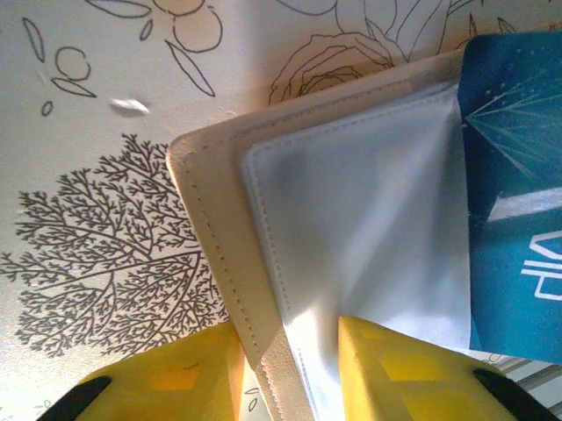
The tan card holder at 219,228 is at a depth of 3 inches.
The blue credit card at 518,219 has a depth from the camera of 3 inches.
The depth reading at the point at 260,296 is 3 inches.
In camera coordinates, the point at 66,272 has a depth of 3 inches.
